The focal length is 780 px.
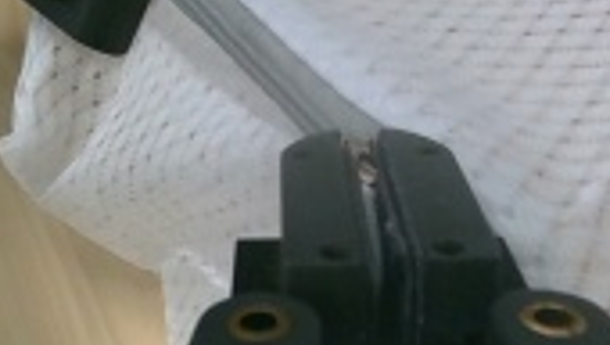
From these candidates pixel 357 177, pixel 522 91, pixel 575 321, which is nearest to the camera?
pixel 575 321

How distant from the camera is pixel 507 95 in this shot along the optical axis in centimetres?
17.1

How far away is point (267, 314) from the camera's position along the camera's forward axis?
0.234ft

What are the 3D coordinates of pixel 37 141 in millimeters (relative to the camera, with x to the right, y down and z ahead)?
(-67, -8, 193)

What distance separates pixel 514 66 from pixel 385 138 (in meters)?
0.09

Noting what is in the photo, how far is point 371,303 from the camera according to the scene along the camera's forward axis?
0.252 feet

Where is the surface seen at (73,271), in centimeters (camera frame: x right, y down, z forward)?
(-6.9, 2.9, 23.3)

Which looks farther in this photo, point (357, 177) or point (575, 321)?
point (357, 177)

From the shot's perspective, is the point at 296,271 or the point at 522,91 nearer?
the point at 296,271

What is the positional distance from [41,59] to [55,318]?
0.08 metres

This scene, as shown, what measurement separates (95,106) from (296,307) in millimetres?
133

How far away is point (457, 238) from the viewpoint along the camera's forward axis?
0.08 meters

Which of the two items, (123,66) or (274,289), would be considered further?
(123,66)

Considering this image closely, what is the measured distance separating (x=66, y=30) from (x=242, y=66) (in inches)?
2.15

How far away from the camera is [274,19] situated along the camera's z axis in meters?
0.16

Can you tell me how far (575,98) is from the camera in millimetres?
172

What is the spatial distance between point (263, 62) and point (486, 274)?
3.32 inches

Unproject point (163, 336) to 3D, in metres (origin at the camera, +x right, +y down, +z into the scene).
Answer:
(-0.037, 0.043, 0.205)

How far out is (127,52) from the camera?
0.615 feet

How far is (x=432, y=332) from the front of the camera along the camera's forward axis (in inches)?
3.02

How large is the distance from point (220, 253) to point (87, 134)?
4.7cm

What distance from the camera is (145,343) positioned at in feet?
0.68

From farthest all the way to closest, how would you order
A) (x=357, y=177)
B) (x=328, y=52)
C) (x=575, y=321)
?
(x=328, y=52) → (x=357, y=177) → (x=575, y=321)
